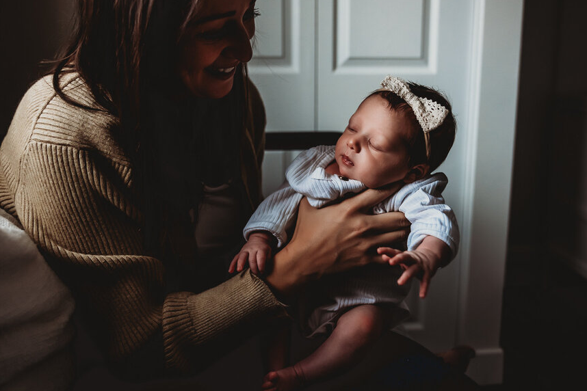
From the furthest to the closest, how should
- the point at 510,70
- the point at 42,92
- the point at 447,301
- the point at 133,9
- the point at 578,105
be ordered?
the point at 578,105, the point at 447,301, the point at 510,70, the point at 42,92, the point at 133,9

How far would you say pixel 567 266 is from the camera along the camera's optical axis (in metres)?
1.89

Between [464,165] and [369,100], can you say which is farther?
[464,165]

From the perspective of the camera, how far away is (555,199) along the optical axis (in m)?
1.83

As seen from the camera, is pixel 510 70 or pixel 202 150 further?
pixel 510 70

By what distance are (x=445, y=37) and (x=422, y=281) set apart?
63 cm

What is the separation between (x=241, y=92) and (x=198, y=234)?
19 centimetres

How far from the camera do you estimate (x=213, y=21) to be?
44 cm

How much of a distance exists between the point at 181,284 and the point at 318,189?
8.8 inches

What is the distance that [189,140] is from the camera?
0.56m

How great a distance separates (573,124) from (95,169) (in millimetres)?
1705

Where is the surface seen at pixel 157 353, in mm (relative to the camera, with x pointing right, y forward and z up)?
(-140, 529, -163)

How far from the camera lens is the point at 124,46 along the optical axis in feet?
1.49

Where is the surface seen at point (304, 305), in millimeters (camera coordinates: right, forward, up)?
(14, 596, -129)

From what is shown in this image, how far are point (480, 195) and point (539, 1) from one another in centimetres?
106

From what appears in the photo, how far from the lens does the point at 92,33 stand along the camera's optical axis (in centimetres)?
47

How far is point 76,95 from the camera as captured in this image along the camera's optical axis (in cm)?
51

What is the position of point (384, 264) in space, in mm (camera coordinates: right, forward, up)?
(107, 584, -81)

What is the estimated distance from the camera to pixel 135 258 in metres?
0.52

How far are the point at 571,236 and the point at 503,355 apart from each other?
0.72m

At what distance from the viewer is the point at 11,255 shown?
0.44 metres

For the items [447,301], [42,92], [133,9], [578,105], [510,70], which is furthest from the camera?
[578,105]

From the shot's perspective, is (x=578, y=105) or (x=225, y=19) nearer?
(x=225, y=19)
